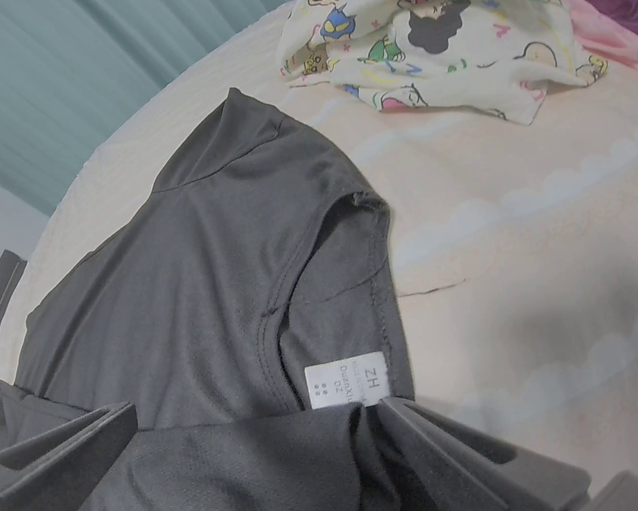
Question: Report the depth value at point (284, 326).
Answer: ~12.7 centimetres

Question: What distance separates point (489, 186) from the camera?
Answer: ~12.9 centimetres

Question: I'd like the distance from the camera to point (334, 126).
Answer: ~20.1 centimetres

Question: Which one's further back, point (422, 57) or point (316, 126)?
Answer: point (316, 126)

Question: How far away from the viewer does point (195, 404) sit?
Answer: ~11.9 centimetres

